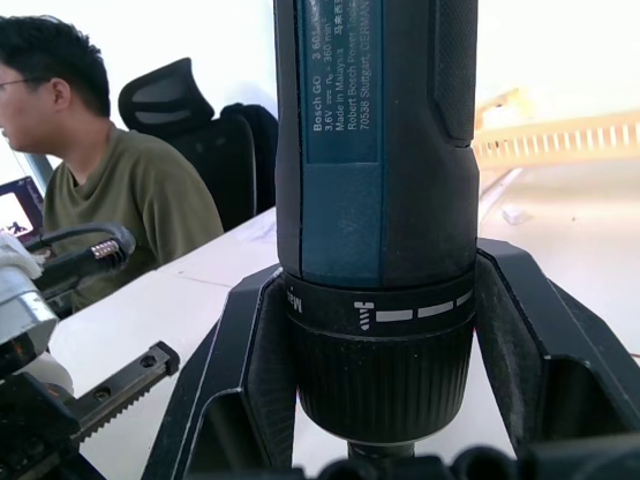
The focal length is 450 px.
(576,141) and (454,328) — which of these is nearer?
(454,328)

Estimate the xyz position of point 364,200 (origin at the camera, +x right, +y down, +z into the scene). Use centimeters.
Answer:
(0.7, -0.6, 7.1)

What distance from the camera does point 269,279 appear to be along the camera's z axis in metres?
0.09

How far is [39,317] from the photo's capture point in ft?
0.33

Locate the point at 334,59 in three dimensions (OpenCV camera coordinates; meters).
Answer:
(0.002, -0.027, 0.068)

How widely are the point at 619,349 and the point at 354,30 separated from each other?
0.06m

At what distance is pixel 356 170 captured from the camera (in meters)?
0.07

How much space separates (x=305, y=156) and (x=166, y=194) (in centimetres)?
91.8

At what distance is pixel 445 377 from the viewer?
0.08m

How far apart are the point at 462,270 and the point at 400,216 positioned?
16 mm

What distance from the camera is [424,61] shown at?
68mm

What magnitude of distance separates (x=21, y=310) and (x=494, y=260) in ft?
0.32

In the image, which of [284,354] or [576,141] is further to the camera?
[576,141]

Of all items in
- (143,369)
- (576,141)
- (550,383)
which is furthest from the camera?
(576,141)

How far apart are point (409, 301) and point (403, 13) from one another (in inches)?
1.77

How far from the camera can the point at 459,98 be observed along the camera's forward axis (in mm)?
72

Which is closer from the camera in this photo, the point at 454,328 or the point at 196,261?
the point at 454,328

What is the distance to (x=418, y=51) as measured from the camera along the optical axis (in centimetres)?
6.8

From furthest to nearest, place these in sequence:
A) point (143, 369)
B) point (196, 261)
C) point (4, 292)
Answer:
point (196, 261)
point (143, 369)
point (4, 292)

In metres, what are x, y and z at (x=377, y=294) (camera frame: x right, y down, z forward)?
(0.010, 0.009, 0.074)

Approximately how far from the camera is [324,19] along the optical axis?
0.07 metres

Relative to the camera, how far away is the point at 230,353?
0.220ft

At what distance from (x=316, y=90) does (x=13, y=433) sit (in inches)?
4.65
